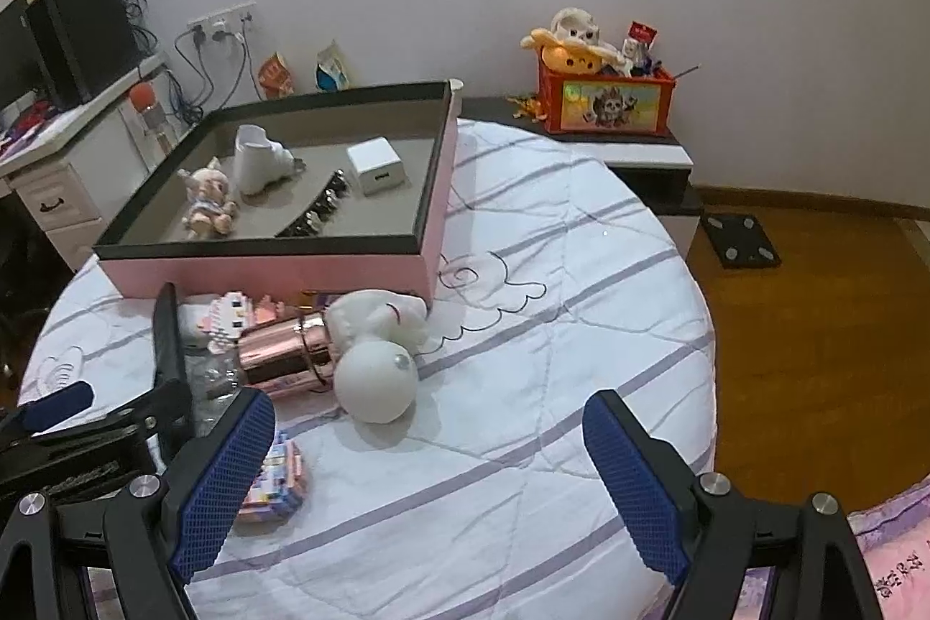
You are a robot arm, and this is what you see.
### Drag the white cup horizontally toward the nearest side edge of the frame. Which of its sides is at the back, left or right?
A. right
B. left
A

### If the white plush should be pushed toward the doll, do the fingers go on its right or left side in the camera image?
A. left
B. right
B

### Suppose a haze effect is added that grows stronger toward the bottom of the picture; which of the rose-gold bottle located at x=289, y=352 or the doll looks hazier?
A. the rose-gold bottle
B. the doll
A

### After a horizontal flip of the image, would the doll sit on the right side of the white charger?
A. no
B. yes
B

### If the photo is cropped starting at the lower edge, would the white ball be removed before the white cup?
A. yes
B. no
A

